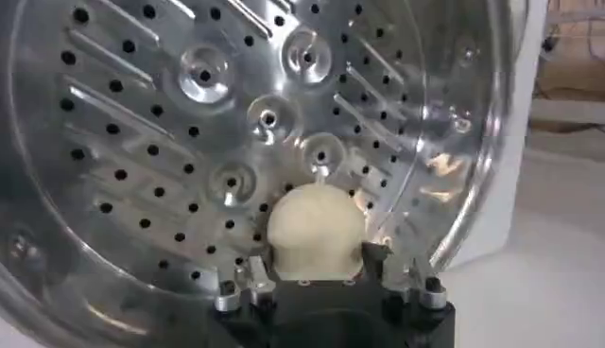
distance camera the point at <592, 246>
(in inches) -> Looks like 23.5 inches.
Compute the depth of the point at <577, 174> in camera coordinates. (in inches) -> Somewhere near 37.8 inches.
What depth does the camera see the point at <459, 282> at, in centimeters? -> The camera is 53.3 centimeters from the point at <459, 282>.
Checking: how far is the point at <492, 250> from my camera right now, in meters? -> Around 0.615 meters.
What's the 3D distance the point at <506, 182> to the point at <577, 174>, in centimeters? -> They're about 60.6 centimeters apart.
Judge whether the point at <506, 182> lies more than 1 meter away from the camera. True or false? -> False.
